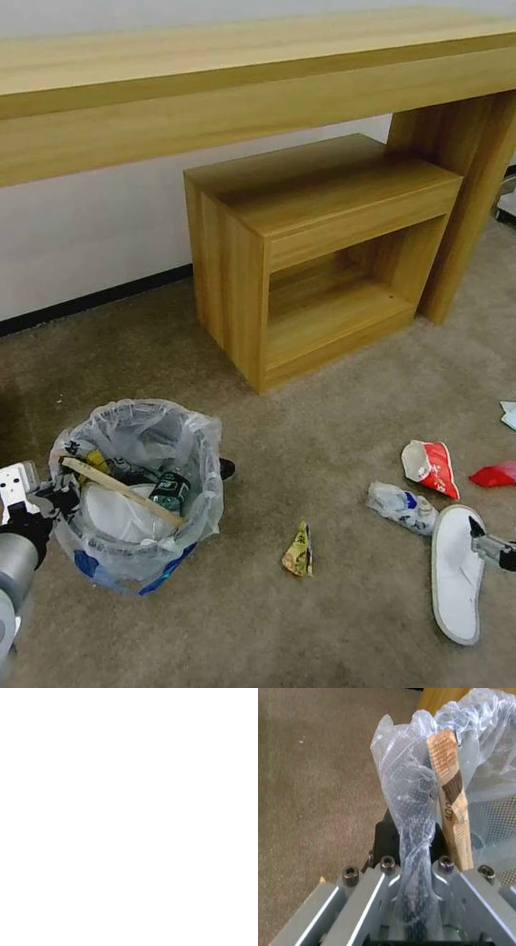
The depth of point 387,706 is 87 cm.
Measured from the camera, point 354,732 is 69 cm away.
Taking depth into account, point 298,919 and point 387,706 are 90 cm apart.
Point 455,715 has a depth from the camera of 12 cm.
In this image, point 478,764 is behind point 298,919 by roughly 7 cm.
Of point 262,875 and point 449,811, nearest the camera position is point 449,811.
